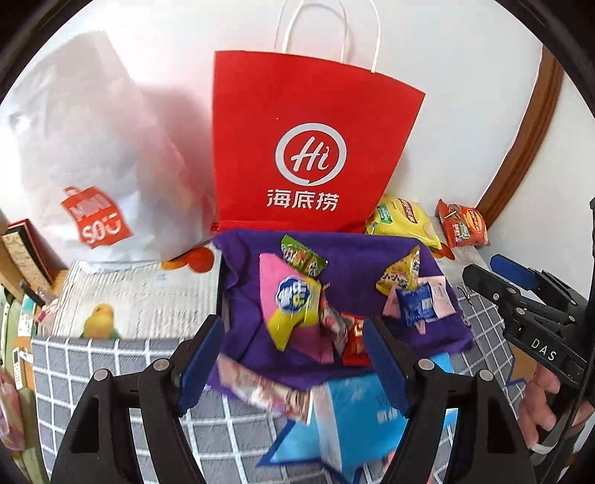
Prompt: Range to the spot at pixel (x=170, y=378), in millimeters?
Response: It's 65 millimeters away.

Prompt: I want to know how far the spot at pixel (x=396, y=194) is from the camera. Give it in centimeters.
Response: Approximately 44.1 centimeters.

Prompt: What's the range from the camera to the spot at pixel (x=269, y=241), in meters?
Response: 0.325 meters or so.

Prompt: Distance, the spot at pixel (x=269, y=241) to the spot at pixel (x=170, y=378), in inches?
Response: 10.6 inches or so.

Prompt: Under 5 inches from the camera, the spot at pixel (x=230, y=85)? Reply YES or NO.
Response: NO

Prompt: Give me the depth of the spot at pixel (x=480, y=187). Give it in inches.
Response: The spot at pixel (x=480, y=187) sits about 17.8 inches away.

